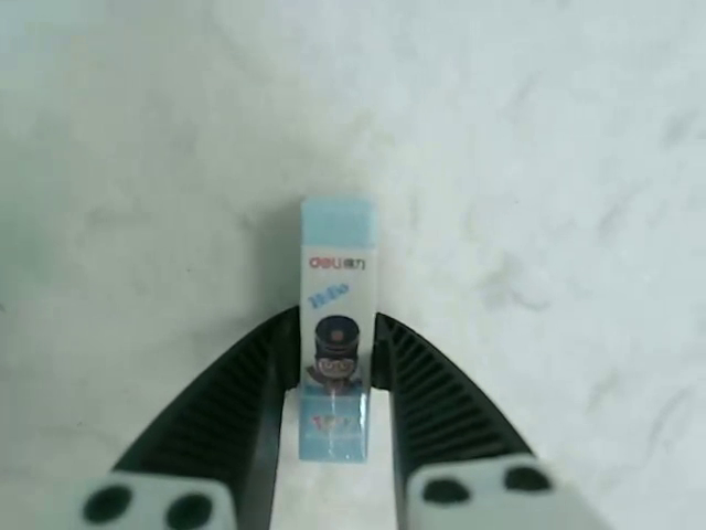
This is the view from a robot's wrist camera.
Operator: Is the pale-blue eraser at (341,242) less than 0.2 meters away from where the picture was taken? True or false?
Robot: True.
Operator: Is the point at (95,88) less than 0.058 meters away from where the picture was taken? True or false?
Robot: False.
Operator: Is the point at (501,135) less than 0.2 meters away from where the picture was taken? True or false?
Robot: True.
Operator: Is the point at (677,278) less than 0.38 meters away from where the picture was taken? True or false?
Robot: True.
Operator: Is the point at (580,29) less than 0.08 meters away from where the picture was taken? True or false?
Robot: False.
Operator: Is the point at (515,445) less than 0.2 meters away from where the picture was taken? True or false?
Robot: True.
